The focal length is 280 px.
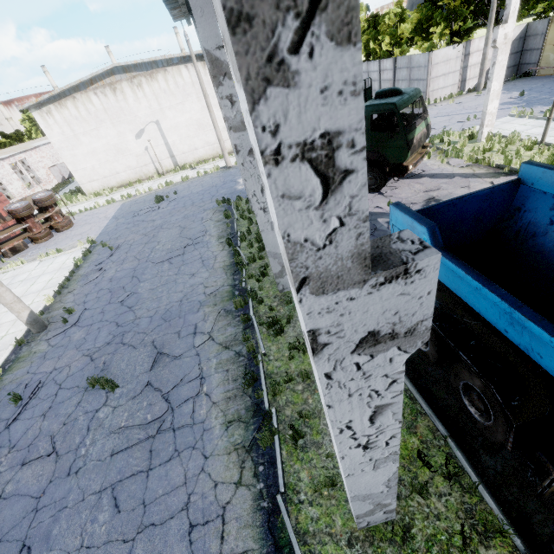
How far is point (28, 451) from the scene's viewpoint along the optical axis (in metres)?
6.70

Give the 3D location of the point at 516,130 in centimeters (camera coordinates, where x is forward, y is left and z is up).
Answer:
(1392, -1203, 737)

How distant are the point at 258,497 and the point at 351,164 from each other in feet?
19.0

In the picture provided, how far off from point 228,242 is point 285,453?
8.78 meters

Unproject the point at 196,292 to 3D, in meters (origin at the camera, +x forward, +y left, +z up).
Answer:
(10.30, 3.01, -0.56)

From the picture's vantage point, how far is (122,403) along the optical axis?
714 cm

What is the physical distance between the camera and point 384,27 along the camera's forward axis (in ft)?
94.8

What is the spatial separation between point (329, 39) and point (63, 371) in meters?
11.0

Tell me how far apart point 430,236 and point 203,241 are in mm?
11059

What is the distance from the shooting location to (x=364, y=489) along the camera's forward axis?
3217 millimetres

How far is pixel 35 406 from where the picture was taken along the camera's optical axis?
7.77 meters

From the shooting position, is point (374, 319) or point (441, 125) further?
point (441, 125)

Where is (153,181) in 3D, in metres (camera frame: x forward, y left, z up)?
(26.48, 11.79, 9.15)

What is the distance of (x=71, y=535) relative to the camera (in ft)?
16.7

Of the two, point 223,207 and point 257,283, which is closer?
point 257,283

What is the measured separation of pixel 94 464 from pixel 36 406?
129 inches

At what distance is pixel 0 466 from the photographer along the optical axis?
6562 millimetres

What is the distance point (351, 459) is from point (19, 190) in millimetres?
44111

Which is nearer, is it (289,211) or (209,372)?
(289,211)

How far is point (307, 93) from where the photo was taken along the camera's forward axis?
89 cm

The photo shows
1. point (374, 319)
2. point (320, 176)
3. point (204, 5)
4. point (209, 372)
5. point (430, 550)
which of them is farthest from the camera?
point (209, 372)

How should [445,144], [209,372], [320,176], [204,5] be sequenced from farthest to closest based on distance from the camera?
1. [445,144]
2. [209,372]
3. [204,5]
4. [320,176]

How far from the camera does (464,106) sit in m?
21.5
